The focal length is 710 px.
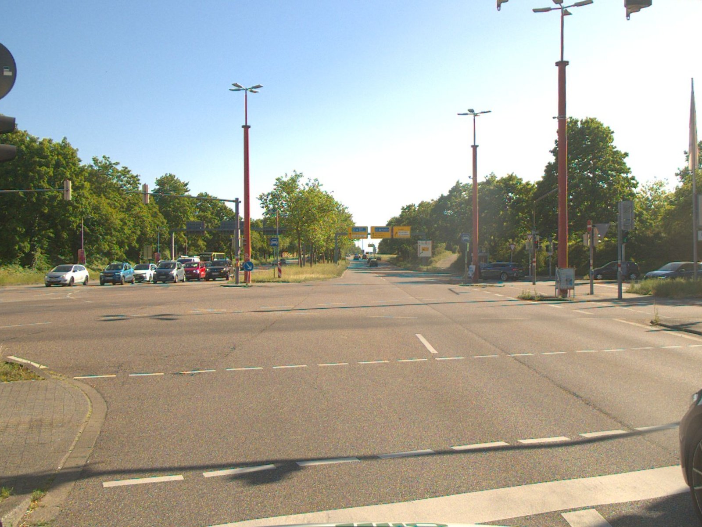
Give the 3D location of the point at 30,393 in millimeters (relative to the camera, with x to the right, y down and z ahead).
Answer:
(-3895, 1502, 8633)

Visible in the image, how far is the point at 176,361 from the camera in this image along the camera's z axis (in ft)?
36.9

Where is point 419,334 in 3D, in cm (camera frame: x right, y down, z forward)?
(146, 145, 1520)

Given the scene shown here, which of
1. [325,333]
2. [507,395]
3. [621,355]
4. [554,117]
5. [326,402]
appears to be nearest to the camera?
[326,402]

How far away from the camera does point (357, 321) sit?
730 inches

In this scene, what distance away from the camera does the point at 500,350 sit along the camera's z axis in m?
12.8

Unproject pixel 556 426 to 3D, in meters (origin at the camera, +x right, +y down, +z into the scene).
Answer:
(2.00, 1.50, 6.88)

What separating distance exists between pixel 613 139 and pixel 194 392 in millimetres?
66800

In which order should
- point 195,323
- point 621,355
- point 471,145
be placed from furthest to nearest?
point 471,145 > point 195,323 > point 621,355

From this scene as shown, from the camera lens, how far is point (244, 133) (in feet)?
157

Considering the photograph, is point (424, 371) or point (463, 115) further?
point (463, 115)

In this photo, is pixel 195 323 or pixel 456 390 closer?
pixel 456 390

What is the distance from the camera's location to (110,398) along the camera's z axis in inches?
328

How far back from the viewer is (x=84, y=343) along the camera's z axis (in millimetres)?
13405

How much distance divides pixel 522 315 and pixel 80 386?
1411 centimetres

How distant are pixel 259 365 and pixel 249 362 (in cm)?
36

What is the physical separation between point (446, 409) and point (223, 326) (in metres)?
10.3

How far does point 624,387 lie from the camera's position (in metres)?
9.12

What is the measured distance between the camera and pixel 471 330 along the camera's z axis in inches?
637

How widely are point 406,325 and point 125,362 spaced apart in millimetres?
7853

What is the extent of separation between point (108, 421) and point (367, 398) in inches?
112

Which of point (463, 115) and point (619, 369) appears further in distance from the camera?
point (463, 115)

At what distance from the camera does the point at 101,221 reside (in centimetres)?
7535
